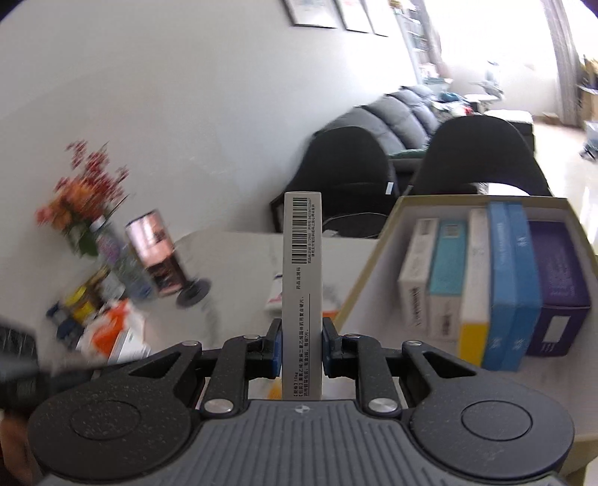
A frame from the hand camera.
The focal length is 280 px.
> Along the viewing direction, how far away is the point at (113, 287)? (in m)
About 0.619 metres.
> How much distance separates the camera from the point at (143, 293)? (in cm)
Close to 57.8 centimetres.
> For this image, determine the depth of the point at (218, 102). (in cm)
89.7 centimetres from the camera.
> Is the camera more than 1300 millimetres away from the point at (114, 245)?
nope
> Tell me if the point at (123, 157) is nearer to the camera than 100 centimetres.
yep
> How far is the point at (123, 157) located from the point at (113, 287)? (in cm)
Looks like 37.6 centimetres.
